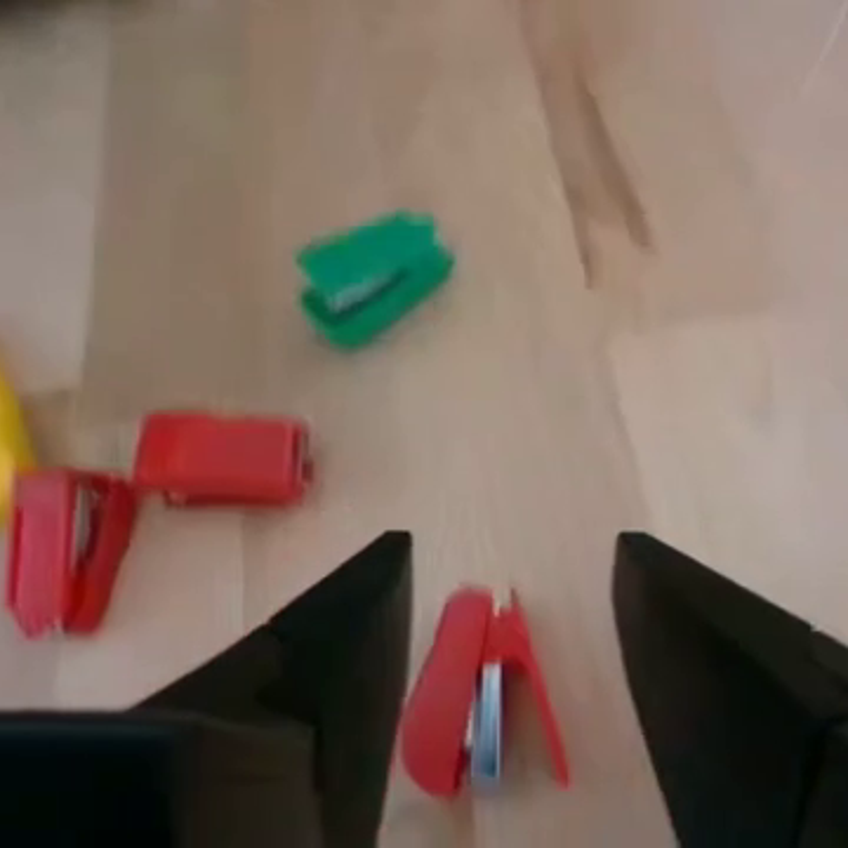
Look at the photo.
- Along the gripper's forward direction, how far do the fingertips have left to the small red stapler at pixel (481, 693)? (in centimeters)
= 2.5
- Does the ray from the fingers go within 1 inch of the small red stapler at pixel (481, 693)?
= No
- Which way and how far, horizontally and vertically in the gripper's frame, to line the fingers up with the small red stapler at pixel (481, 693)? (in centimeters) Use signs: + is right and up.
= -0.2, -4.2
